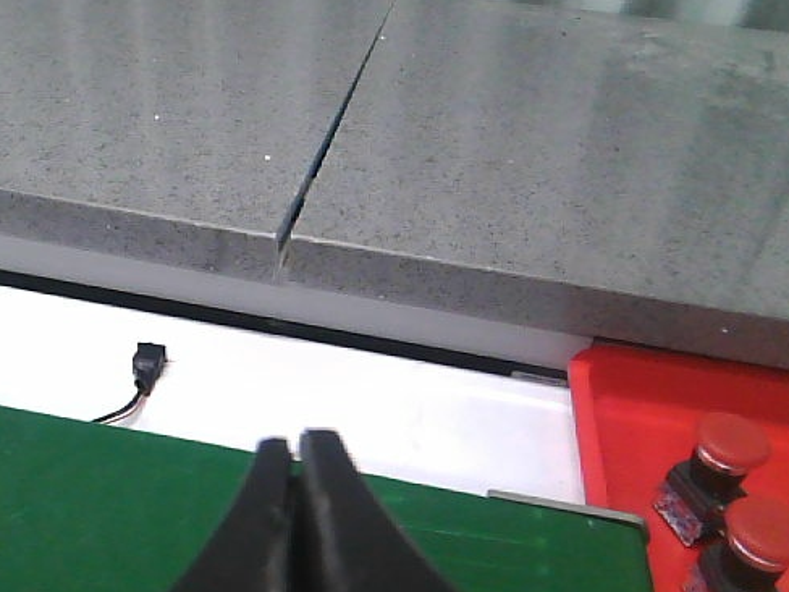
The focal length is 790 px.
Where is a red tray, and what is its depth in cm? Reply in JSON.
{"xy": [639, 401], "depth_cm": 55.1}
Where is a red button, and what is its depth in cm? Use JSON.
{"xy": [768, 536], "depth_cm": 38.0}
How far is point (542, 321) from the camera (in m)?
0.53
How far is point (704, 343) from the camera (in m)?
0.51
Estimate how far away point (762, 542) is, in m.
0.38
